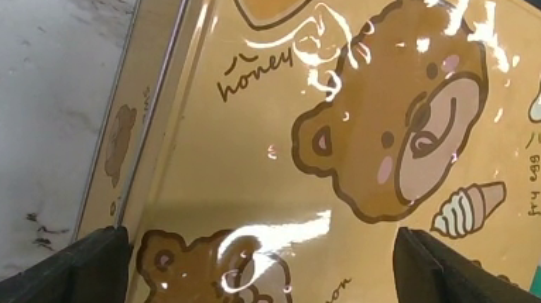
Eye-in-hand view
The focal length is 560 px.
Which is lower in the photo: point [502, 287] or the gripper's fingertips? Point [502, 287] is lower in the photo.
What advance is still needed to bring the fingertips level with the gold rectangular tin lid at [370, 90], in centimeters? Estimated 5.3 cm.
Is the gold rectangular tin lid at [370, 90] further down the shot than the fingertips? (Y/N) N.
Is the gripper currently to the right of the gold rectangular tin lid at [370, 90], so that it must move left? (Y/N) N
